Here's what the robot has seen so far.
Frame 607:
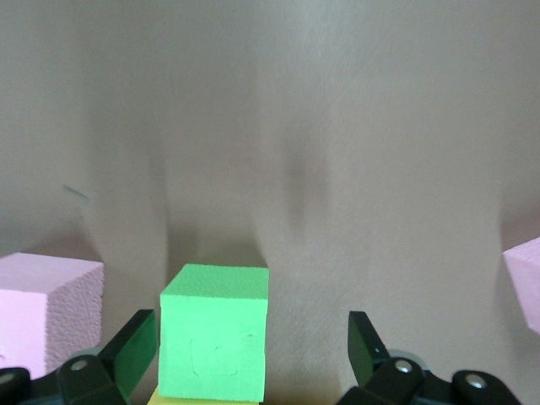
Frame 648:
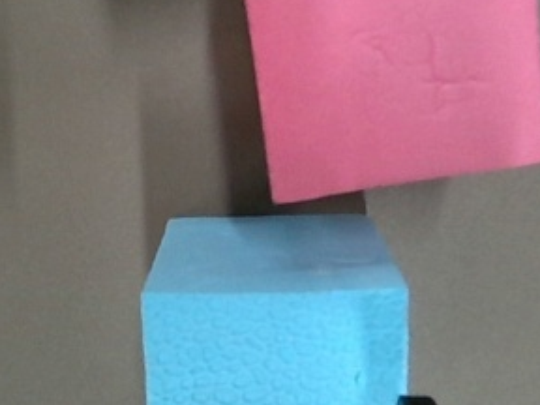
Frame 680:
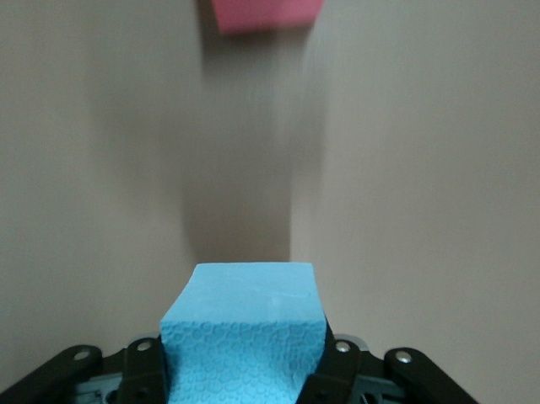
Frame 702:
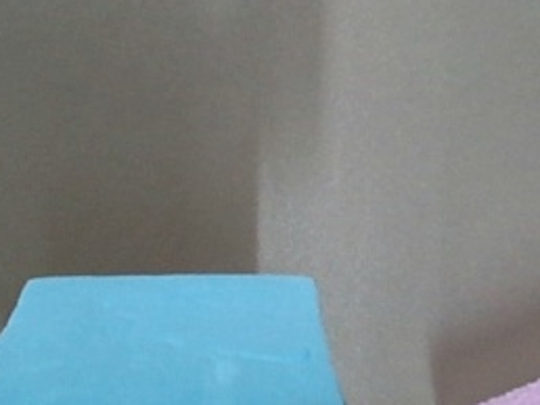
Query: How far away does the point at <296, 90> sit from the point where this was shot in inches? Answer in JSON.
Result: {"result_in": 8.2}
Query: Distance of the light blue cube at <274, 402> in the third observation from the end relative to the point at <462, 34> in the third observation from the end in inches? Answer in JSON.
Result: {"result_in": 3.5}
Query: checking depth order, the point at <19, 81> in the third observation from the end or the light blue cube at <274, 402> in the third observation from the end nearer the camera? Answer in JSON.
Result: {"result": "light blue cube at <274, 402> in the third observation from the end"}
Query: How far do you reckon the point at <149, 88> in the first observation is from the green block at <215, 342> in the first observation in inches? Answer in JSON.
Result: {"result_in": 6.6}
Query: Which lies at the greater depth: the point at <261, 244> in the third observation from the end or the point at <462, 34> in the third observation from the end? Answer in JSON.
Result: {"result": "point at <261, 244> in the third observation from the end"}
